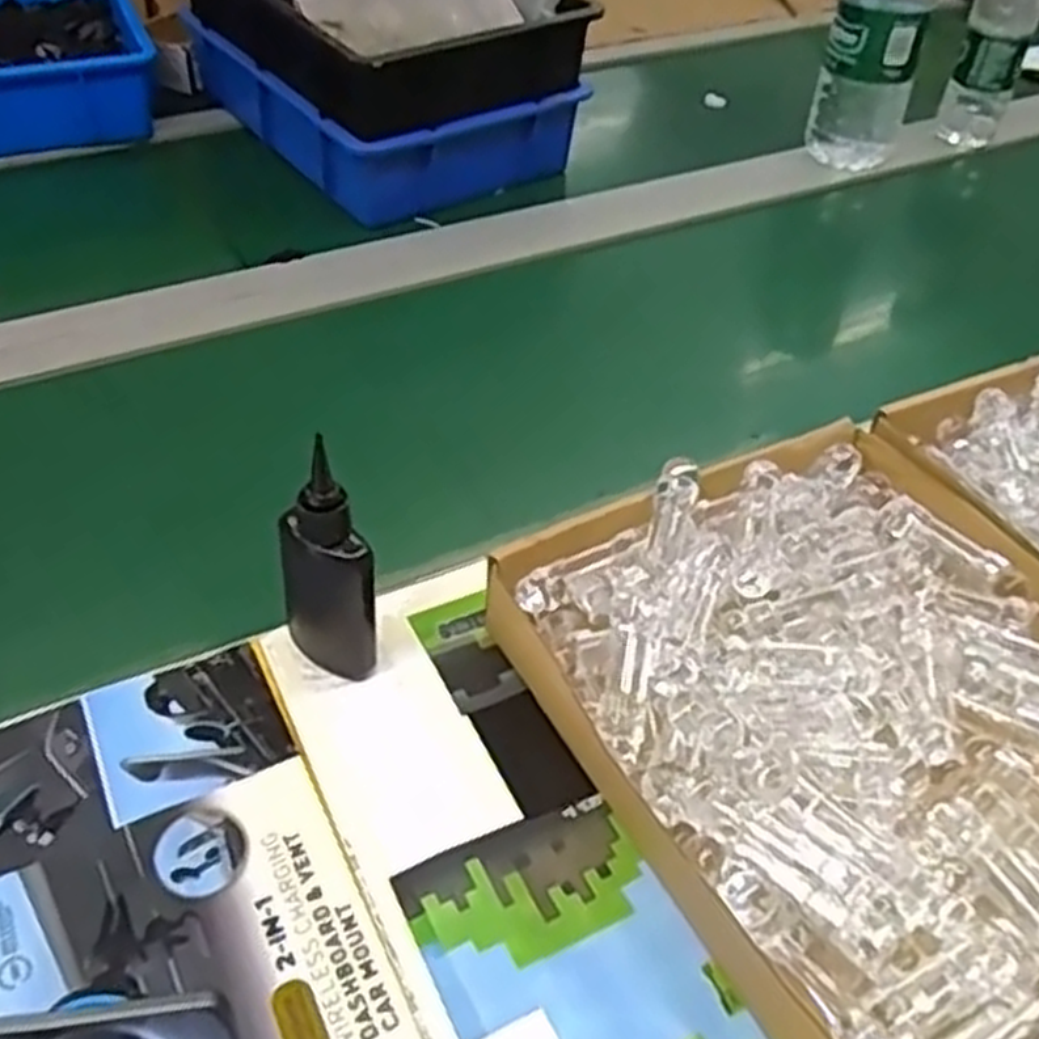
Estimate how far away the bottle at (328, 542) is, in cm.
51.4
